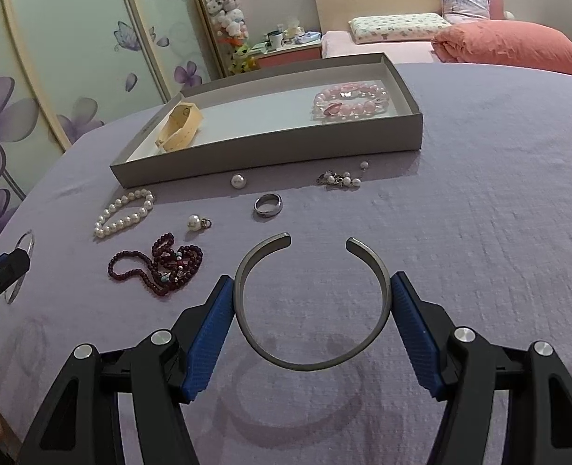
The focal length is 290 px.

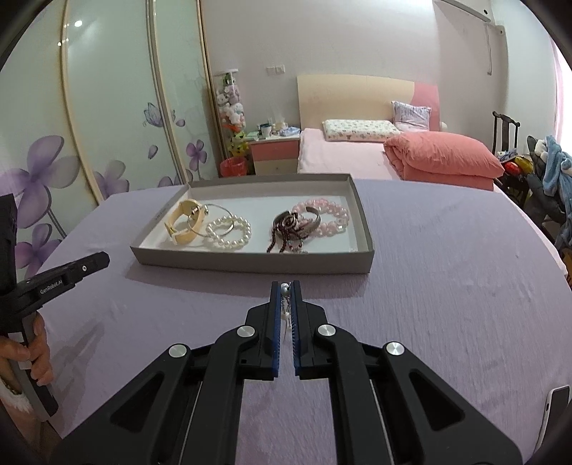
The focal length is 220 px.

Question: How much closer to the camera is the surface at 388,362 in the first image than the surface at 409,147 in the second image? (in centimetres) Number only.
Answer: 83.5

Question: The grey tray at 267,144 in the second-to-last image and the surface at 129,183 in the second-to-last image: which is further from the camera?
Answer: surface at 129,183 in the second-to-last image

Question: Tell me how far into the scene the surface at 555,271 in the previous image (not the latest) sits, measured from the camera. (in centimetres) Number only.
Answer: 11.8

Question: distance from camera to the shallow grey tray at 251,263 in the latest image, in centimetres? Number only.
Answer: 24.6

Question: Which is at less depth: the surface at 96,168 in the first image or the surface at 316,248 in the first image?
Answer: surface at 316,248 in the first image

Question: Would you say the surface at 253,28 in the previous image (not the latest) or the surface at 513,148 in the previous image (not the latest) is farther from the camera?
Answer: surface at 253,28 in the previous image (not the latest)

